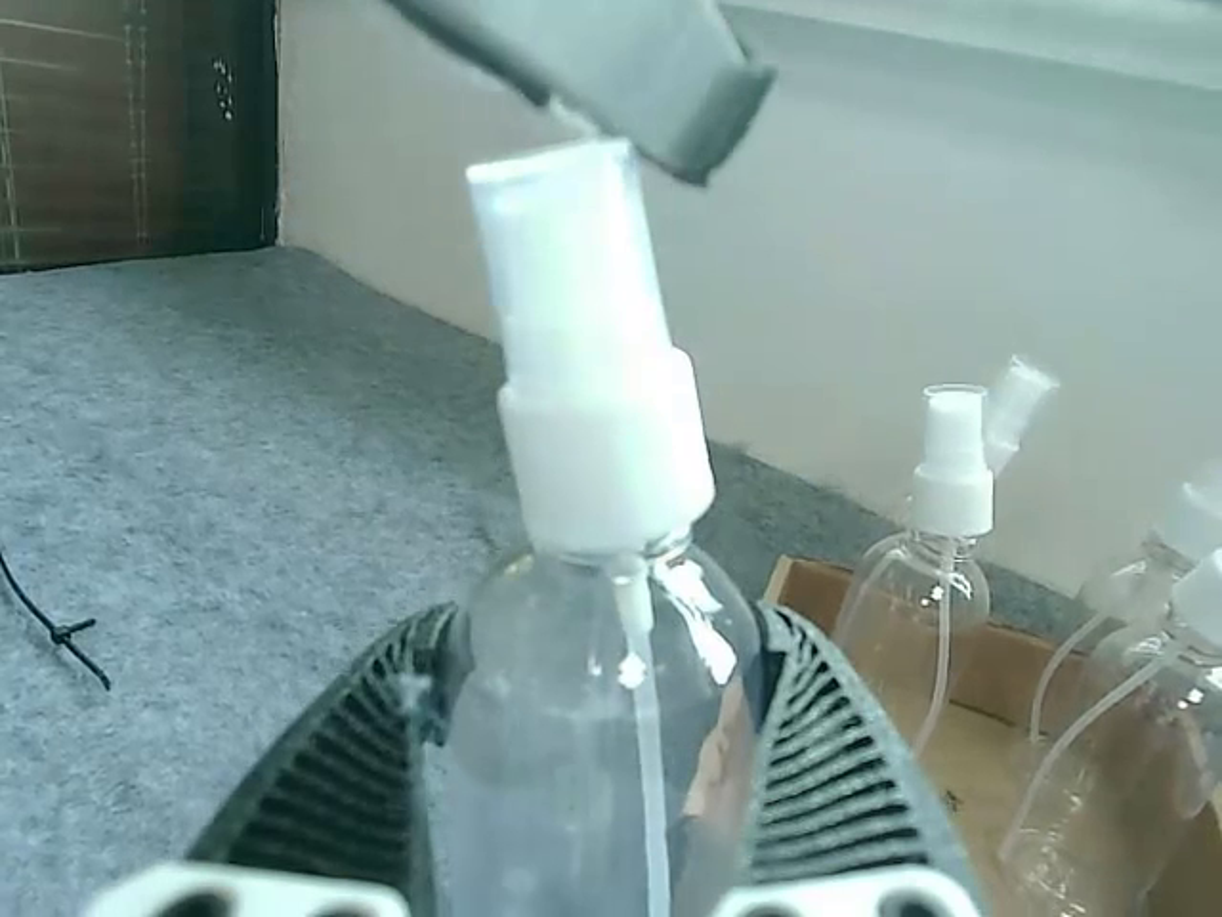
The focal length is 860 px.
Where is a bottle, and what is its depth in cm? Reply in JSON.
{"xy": [913, 616], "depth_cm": 26.6}
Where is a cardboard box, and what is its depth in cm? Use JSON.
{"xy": [969, 759], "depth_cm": 32.0}
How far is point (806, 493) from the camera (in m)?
0.50
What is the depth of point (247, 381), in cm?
49.6
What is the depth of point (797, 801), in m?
0.09
